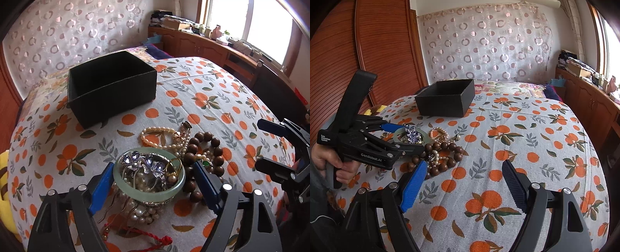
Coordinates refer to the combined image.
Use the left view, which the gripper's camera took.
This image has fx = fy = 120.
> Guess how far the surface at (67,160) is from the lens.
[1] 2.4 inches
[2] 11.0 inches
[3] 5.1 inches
3
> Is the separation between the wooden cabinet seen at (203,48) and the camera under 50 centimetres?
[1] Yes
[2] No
2
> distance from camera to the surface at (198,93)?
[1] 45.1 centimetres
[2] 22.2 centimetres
2
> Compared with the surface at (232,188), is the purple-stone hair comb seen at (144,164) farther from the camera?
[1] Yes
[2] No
1
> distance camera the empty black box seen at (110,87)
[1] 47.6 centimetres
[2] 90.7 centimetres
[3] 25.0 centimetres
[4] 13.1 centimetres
4
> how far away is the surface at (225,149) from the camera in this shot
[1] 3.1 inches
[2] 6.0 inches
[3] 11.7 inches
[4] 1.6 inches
2
